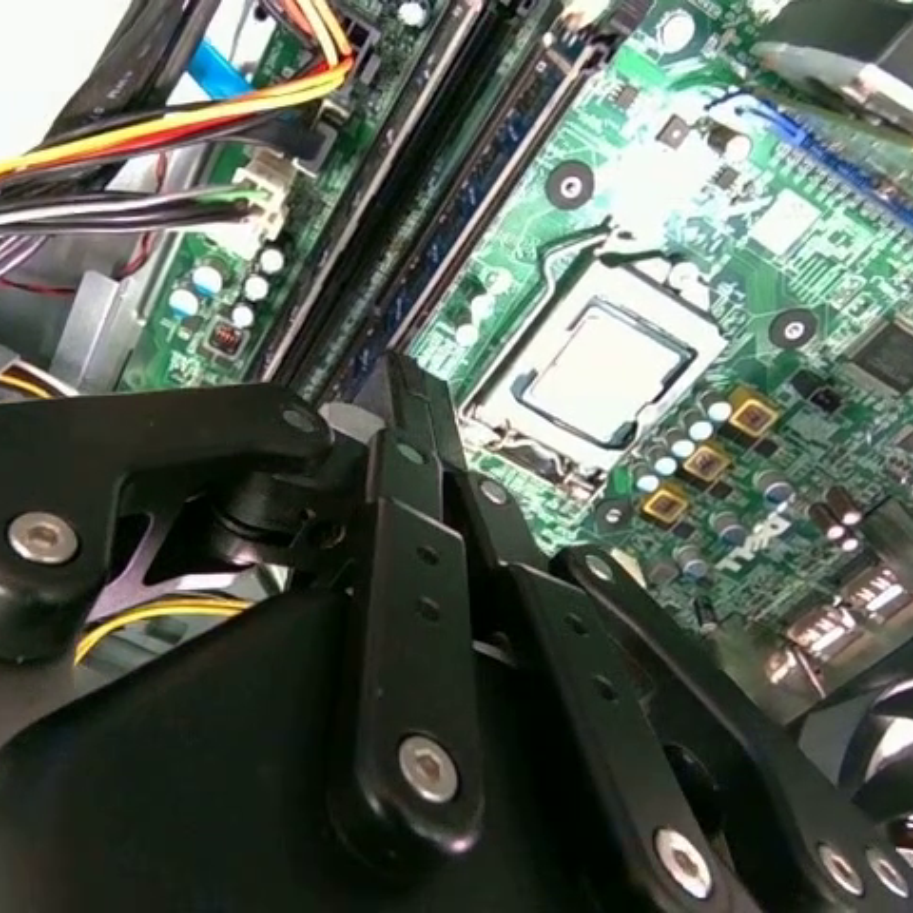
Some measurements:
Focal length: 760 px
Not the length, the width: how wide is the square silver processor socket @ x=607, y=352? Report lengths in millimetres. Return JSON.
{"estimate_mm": 58}
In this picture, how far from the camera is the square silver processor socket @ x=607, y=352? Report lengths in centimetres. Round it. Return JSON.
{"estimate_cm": 21}
